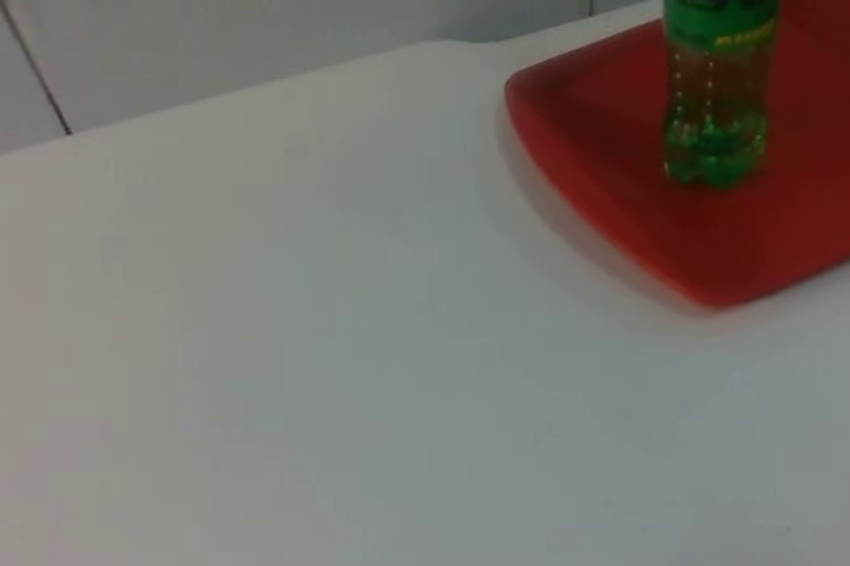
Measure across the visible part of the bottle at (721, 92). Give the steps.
Physical size ≈ 5.3 cm
Edges: (670, 92), (765, 93)
Size in the image = sqrt((765 - 670)^2 + (93 - 92)^2) = 95 px
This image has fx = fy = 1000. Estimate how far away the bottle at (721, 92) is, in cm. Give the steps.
Depth = focal length * physical size / size in the image = 1000 * 5.3 / 95 = 55.8 cm
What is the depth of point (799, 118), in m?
0.64
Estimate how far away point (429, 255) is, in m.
0.60
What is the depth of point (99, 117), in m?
0.70
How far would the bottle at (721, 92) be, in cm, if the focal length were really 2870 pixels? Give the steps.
Depth = focal length * physical size / size in the image = 2870 * 5.3 / 95 = 160.1 cm
